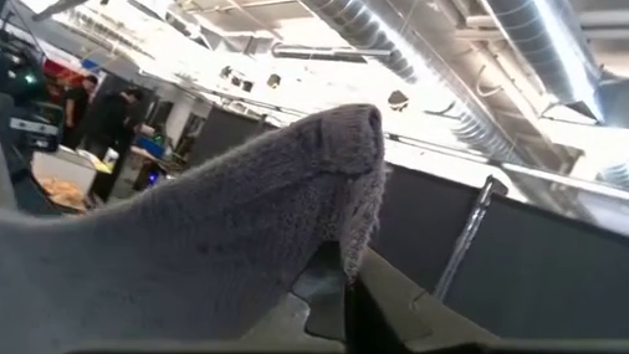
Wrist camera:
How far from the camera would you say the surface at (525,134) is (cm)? about 397.9 centimetres
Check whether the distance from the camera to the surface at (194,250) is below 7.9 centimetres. no
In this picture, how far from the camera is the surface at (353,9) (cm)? about 310.0 centimetres
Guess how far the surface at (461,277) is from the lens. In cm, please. about 151.1 centimetres
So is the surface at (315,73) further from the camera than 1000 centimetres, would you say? no
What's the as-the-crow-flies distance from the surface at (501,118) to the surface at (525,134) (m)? about 0.285 metres
